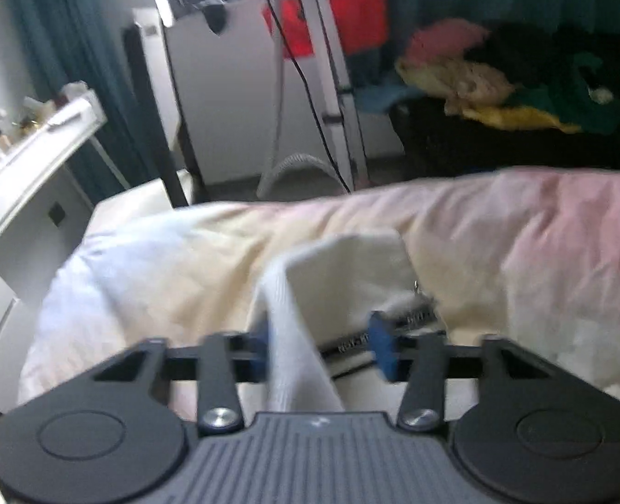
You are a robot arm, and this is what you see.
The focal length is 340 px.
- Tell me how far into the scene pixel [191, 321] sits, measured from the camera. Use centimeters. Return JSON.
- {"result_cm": 28.6}
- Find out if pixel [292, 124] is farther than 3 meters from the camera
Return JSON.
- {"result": false}
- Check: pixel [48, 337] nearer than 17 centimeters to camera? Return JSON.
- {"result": false}
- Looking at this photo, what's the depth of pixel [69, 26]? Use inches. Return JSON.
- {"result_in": 38.7}
